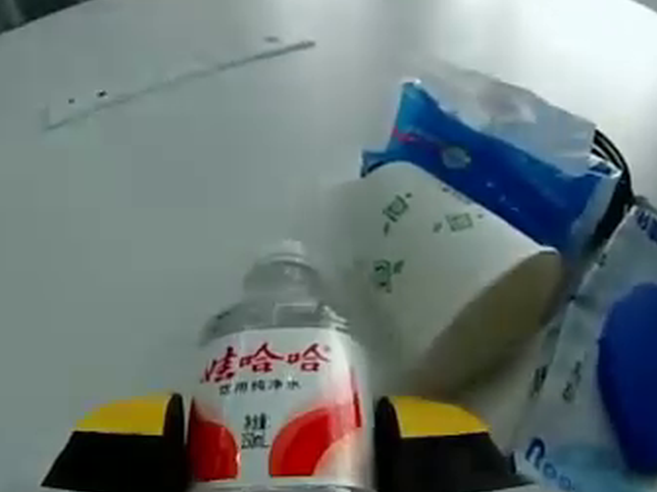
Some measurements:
Input: What depth does the camera see the long pale ruler at (x=183, y=79) at in cm?
Output: 36.6 centimeters
Input: Say which is nearer to the lens: the paper cup at (x=448, y=279) or the blue tissue pack at (x=497, y=153).
Output: the paper cup
Input: Let me know the depth of point (x=202, y=210). Give it in cm.
Output: 24.3 centimeters
Input: Roughly how far is the long pale ruler at (x=183, y=79) from point (x=508, y=271) in the actual scene in cm?
Output: 35.4 centimeters
Input: Depth to point (x=442, y=389), please. Give it in cm.
Output: 16.7 centimeters
Input: In terms of distance from the camera, does point (x=259, y=440) exceed point (x=493, y=142)? Answer yes or no.
Output: no
Input: How far is point (x=638, y=93) from me, looking through this camera in cm?
Output: 37.7 centimeters
Input: What depth does the camera see point (x=536, y=279) at in cm?
Output: 14.5 centimeters
